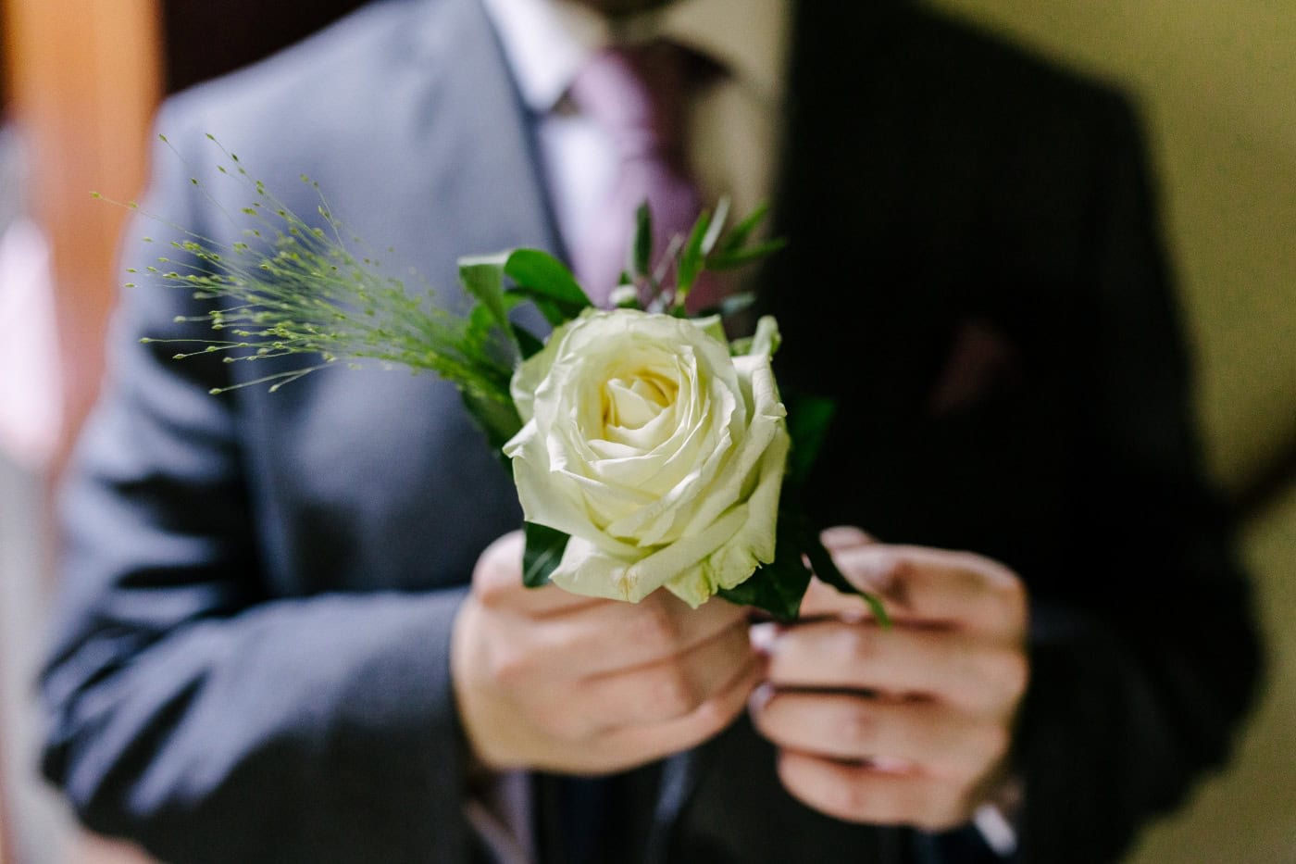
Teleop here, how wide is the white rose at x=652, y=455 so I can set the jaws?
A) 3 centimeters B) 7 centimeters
B)
